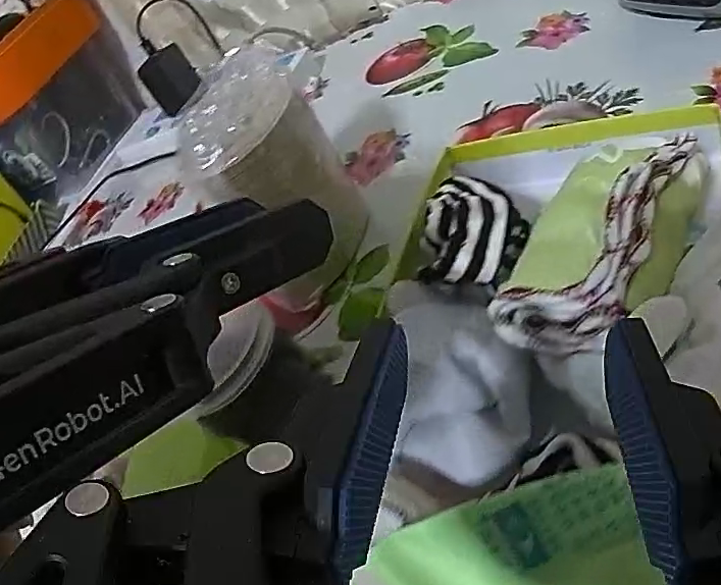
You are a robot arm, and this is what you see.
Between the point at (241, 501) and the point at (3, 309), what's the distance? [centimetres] 11.1 cm
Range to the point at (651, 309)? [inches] 6.7 in
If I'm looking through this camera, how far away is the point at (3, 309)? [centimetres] 15.2 cm
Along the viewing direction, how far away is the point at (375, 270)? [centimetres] 35.5 cm
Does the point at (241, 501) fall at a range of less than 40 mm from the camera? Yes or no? no
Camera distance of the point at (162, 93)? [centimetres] 61.2 cm
